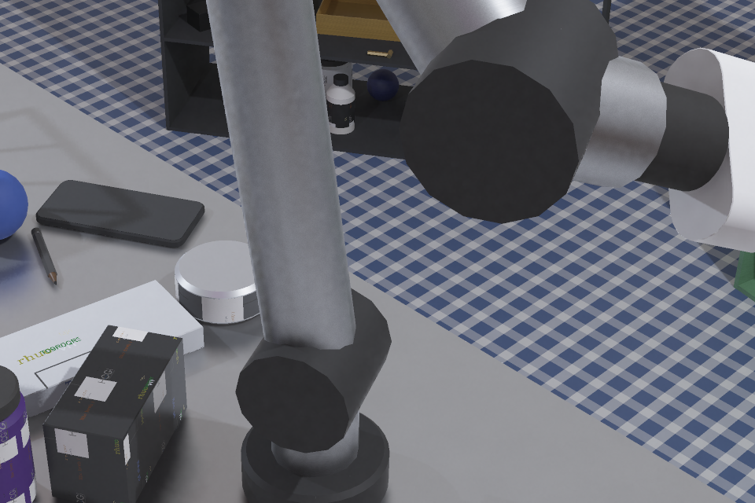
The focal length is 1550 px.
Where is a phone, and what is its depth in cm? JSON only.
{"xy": [121, 213], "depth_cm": 145.6}
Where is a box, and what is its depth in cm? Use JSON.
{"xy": [116, 416], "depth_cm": 112.3}
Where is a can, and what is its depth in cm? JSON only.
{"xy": [217, 282], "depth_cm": 132.4}
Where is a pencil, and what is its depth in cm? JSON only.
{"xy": [44, 255], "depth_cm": 139.8}
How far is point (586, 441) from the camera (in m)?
1.221
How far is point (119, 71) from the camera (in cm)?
332.5
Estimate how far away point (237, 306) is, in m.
1.321
